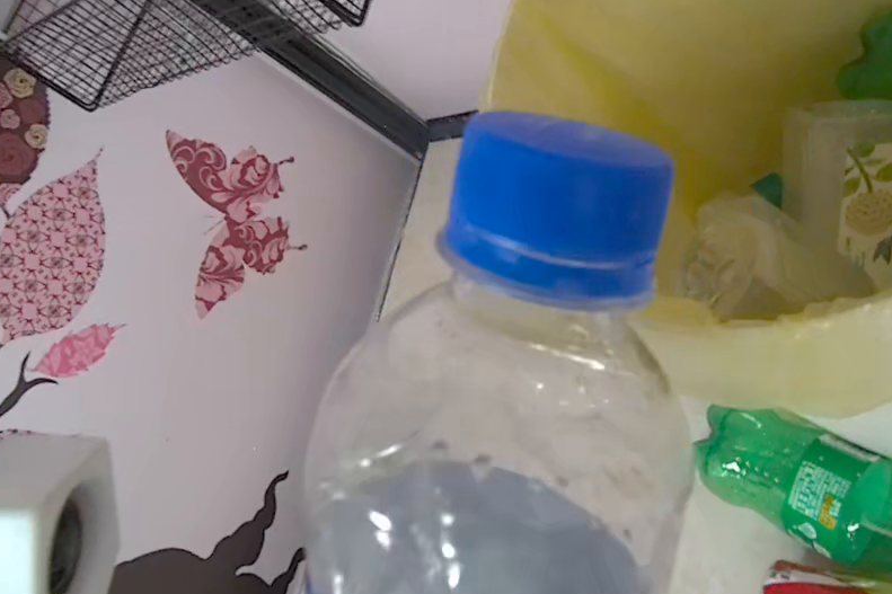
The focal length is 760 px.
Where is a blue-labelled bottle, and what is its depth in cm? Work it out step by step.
Location: (496, 457)
Edges: (305, 518), (671, 563)
Span in the image = sqrt((671 - 305)^2 + (563 - 518)^2) = 369 px
True span: about 5.5 cm
Depth = focal length * true span / span in the image = 760 * 5.5 / 369 = 11.3 cm
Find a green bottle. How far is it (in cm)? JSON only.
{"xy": [828, 489], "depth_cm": 41.7}
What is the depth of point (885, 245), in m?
0.38
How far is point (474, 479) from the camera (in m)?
0.10
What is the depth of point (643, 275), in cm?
10.6
